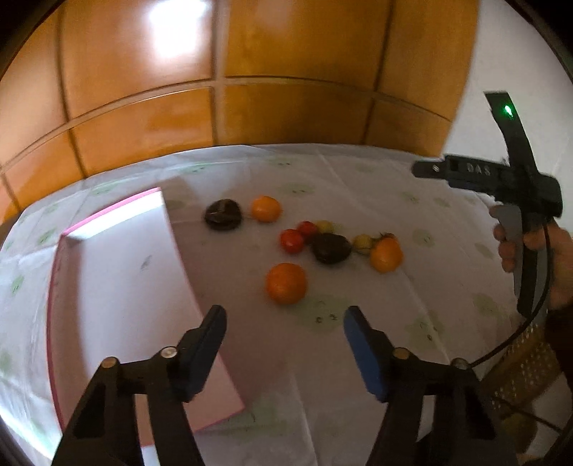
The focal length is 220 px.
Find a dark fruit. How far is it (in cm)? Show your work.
Position in the image: (331, 248)
Edges: (312, 244), (350, 253)
Span in the image = √((350 − 312)² + (253 − 244)²) = 39 px
True span ≈ 4.4 cm
Depth = focal length × true span ÷ span in the image = 220 × 4.4 ÷ 39 = 24.8 cm
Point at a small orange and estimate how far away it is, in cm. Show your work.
Position in the image: (285, 285)
Edges: (286, 262), (286, 304)
Span in the image = 304 − 262 = 42 px
True span ≈ 3.7 cm
Depth = focal length × true span ÷ span in the image = 220 × 3.7 ÷ 42 = 19.4 cm
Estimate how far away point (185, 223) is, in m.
0.27
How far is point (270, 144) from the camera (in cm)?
46.1
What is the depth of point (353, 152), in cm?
48.0
